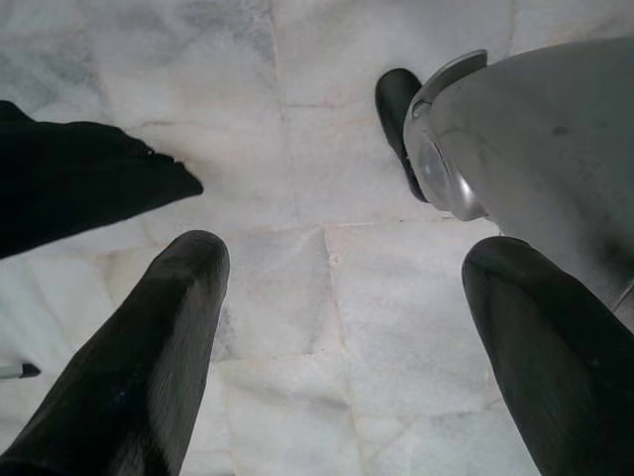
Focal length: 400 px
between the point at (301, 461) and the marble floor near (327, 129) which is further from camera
The point at (301, 461).
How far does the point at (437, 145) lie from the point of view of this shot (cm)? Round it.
That's 25 cm.
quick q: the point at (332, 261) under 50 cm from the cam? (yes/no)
no
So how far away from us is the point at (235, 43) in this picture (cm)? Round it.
It's roughly 54 cm from the lens.
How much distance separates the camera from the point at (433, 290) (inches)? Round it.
Close to 25 in.
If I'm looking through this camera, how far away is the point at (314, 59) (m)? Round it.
0.53 m from the camera.
